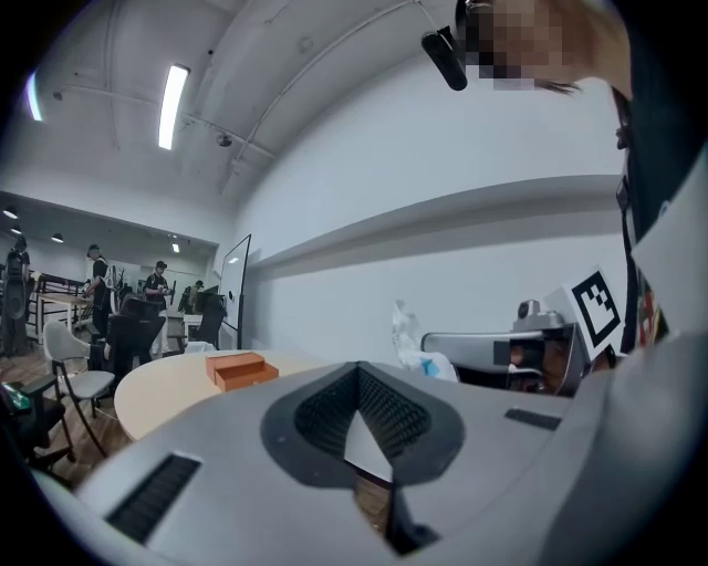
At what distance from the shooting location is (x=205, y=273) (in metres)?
4.674

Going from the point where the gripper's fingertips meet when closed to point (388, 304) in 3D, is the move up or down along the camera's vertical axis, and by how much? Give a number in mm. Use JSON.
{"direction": "down", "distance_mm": 54}

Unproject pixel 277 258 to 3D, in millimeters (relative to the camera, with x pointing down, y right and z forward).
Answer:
(-210, -684, 1366)

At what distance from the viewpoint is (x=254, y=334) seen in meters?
1.718

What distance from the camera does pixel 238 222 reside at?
2512 millimetres

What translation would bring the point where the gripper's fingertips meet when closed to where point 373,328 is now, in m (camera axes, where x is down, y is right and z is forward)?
(0.182, 0.080, 0.708)

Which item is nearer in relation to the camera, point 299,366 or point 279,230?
point 299,366

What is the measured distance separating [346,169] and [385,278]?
68.9 centimetres

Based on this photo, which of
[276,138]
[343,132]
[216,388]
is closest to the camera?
[216,388]

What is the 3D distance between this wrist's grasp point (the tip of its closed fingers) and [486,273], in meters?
0.665

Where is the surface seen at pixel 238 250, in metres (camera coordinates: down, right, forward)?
(-0.354, -1.300, 1.614)

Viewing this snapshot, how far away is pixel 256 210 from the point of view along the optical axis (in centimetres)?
190.0

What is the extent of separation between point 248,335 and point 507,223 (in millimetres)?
2546

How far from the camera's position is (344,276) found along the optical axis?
988 mm

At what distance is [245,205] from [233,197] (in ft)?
2.235

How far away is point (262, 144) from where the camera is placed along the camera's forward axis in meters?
1.700

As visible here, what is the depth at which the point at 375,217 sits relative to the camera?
2.357ft

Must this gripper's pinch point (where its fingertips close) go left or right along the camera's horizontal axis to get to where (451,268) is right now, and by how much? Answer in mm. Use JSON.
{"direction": "right", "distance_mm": 389}

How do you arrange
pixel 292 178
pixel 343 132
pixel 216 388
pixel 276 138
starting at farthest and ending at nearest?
pixel 276 138 > pixel 292 178 > pixel 343 132 > pixel 216 388

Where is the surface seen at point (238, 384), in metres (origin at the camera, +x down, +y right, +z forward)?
(0.372, -0.426, 0.478)

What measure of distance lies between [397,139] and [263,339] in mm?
1967

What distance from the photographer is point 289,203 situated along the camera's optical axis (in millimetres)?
1277

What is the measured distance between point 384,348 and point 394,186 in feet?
2.466

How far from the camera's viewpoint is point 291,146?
1.623m

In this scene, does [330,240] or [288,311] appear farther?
[288,311]

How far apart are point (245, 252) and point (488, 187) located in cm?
180.3

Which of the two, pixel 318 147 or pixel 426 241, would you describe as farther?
pixel 318 147
